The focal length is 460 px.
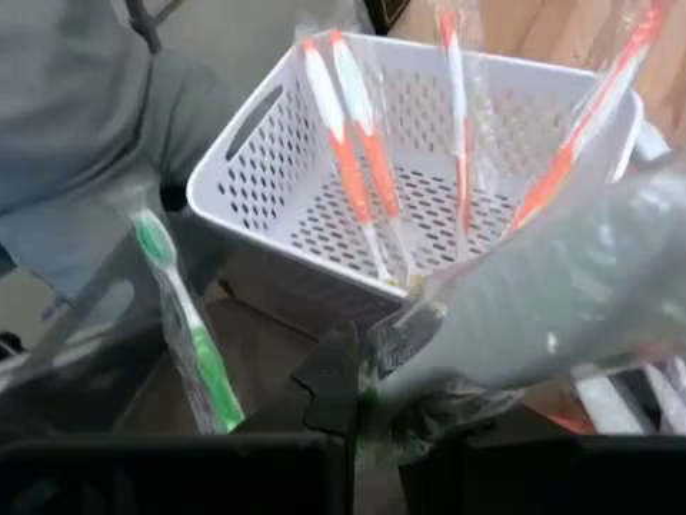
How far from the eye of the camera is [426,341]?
2.87 inches

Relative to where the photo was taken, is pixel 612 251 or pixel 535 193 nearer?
pixel 612 251

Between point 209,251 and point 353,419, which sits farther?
point 209,251

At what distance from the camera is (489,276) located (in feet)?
0.207

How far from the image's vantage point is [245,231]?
219mm

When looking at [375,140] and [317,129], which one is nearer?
[375,140]

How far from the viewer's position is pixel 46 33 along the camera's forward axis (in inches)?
22.70

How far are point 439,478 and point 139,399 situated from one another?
25.9 centimetres

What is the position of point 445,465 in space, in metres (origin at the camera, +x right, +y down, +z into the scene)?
(0.014, 0.028, 0.063)

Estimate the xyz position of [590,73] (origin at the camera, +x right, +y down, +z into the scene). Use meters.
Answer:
(0.121, -0.090, 0.230)

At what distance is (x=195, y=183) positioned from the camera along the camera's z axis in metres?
0.242

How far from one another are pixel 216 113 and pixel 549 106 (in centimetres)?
64.0

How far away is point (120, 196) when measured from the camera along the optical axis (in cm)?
70.5

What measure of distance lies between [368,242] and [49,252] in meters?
0.627

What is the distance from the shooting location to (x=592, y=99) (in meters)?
0.225

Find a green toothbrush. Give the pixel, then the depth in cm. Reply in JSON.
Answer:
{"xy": [213, 378], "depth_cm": 22.2}

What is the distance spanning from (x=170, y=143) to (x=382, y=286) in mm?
672

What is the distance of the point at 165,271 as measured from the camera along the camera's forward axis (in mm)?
227
